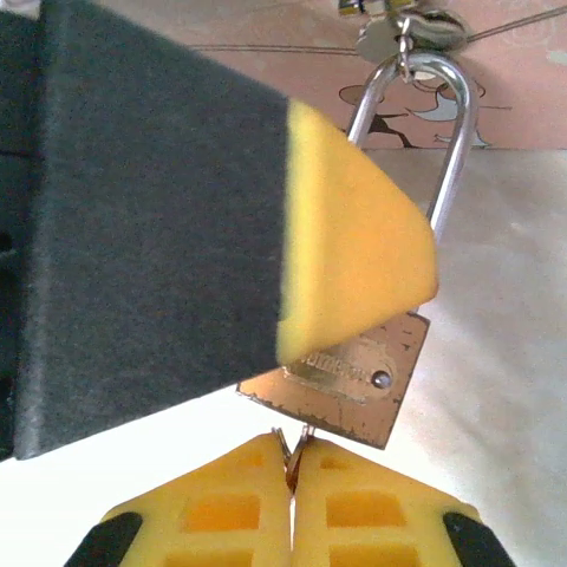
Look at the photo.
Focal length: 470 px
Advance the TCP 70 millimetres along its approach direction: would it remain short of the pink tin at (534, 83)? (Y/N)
N
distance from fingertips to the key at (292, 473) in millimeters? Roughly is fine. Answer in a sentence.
It's 18 millimetres.
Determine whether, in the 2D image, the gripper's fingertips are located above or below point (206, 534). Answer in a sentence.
In the 2D image, the gripper's fingertips are above point (206, 534).
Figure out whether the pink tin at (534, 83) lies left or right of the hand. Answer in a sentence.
It's right for the pink tin at (534, 83).
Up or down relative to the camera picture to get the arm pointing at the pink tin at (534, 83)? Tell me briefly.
Should be up.
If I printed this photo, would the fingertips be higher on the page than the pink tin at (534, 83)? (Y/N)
N.
